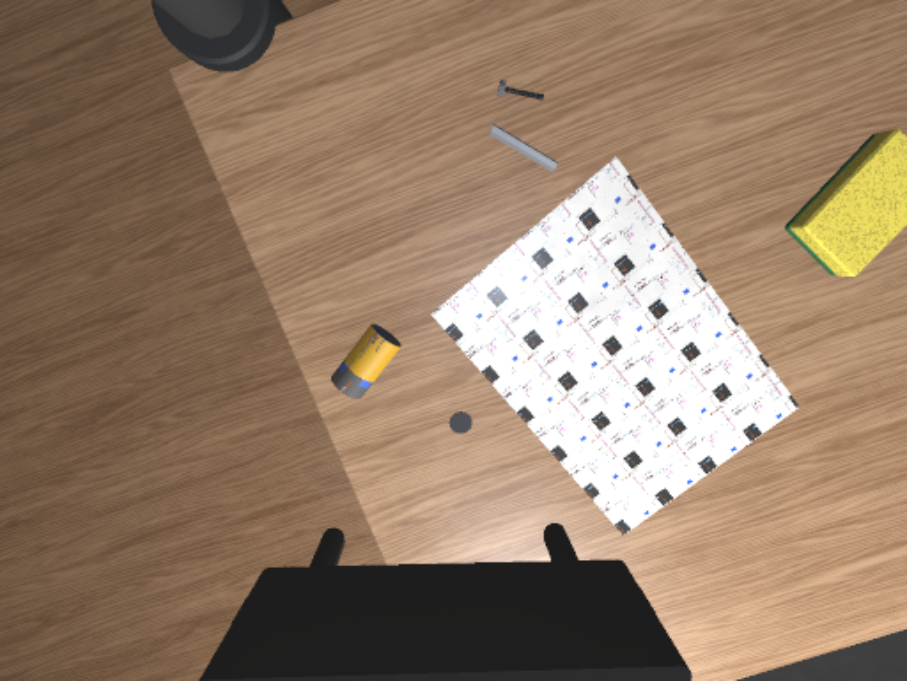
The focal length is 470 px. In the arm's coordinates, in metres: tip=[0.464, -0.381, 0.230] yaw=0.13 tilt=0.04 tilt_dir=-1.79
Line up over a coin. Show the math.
Coin: pixel (461, 422)
Where the gripper would land: (446, 352)
Error right in the image ≈ 0.013 m
Error up in the image ≈ -0.068 m
Image right, in the arm's axes = (cos(yaw), sin(yaw)) = (cos(0.13), sin(0.13)) = (0.992, 0.130)
Image up, in the arm's axes = (-sin(yaw), cos(yaw)) = (-0.130, 0.992)
Move = error right × image right + error up × image up = 0.013 × (0.992, 0.130) + (-0.068) × (-0.130, 0.992) = (0.022, -0.066) m
New position = tip + move = (0.464, -0.381) + (0.022, -0.066) = (0.486, -0.447) m
Length of the move = √(0.022² + (-0.066)²) = 0.070 m
Already lined up (within 0.02 m)? 0.070 ≥ 0.02, so no
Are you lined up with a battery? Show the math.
Battery: pixel (365, 362)
Where the gripper would land: (446, 352)
Error right in the image ≈ -0.070 m
Error up in the image ≈ 0.000 m
Image right, in the arm's axes = (cos(yaw), sin(yaw)) = (cos(0.13), sin(0.13)) = (0.992, 0.130)
Image up, in the arm's axes = (-sin(yaw), cos(yaw)) = (-0.130, 0.992)
Move = error right × image right + error up × image up = -0.070 × (0.992, 0.130) + 0.000 × (-0.130, 0.992) = (-0.069, -0.009) m
New position = tip + move = (0.464, -0.381) + (-0.069, -0.009) = (0.395, -0.390) m
Length of the move = √((-0.069)² + (-0.009)²) = 0.070 m
Lined up (within 0.02 m)? 0.070 ≥ 0.02, so no
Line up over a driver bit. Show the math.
Driver bit: pixel (523, 148)
Where the gripper would land: (446, 352)
Error right in the image ≈ 0.066 m
Error up in the image ≈ 0.177 m
Image right, in the arm's axes = (cos(yaw), sin(yaw)) = (cos(0.13), sin(0.13)) = (0.992, 0.130)
Image up, in the arm's axes = (-sin(yaw), cos(yaw)) = (-0.130, 0.992)
Move = error right × image right + error up × image up = 0.066 × (0.992, 0.130) + 0.177 × (-0.130, 0.992) = (0.042, 0.184) m
New position = tip + move = (0.464, -0.381) + (0.042, 0.184) = (0.506, -0.197) m
Length of the move = √(0.042² + 0.184²) = 0.189 m
Already lined up (within 0.02 m)? 0.189 ≥ 0.02, so no
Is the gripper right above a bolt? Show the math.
Bolt: pixel (516, 91)
Where the gripper would land: (446, 352)
Error right in the image ≈ 0.060 m
Error up in the image ≈ 0.220 m
Image right, in the arm's axes = (cos(yaw), sin(yaw)) = (cos(0.13), sin(0.13)) = (0.992, 0.130)
Image up, in the arm's axes = (-sin(yaw), cos(yaw)) = (-0.130, 0.992)
Move = error right × image right + error up × image up = 0.060 × (0.992, 0.130) + 0.220 × (-0.130, 0.992) = (0.031, 0.226) m
New position = tip + move = (0.464, -0.381) + (0.031, 0.226) = (0.495, -0.155) m
Length of the move = √(0.031² + 0.226²) = 0.228 m
Lined up (within 0.02 m)? 0.228 ≥ 0.02, so no
